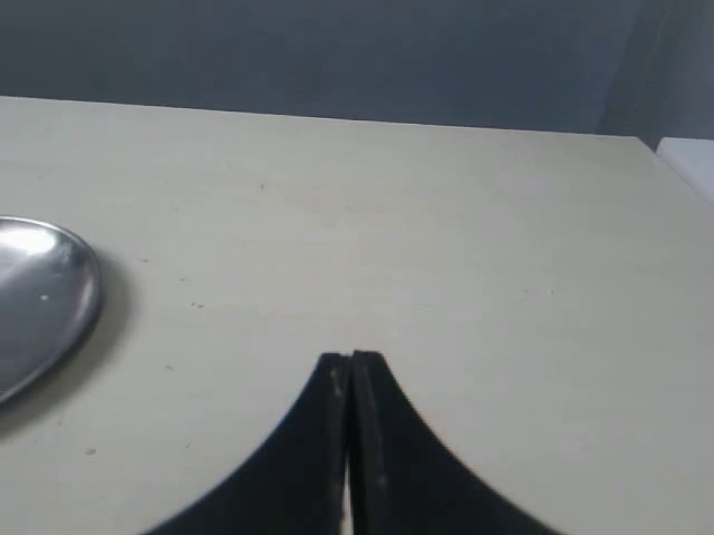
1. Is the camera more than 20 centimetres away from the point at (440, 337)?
Yes
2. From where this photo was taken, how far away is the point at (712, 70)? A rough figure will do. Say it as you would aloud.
Eighty-two centimetres
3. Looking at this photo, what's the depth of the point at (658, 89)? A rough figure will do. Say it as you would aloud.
Eighty-nine centimetres
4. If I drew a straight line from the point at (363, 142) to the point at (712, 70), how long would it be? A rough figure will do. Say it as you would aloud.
Fifty-seven centimetres
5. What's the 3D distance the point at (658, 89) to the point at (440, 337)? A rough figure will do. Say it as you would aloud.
Seventy-three centimetres
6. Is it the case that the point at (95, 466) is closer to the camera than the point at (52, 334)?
Yes
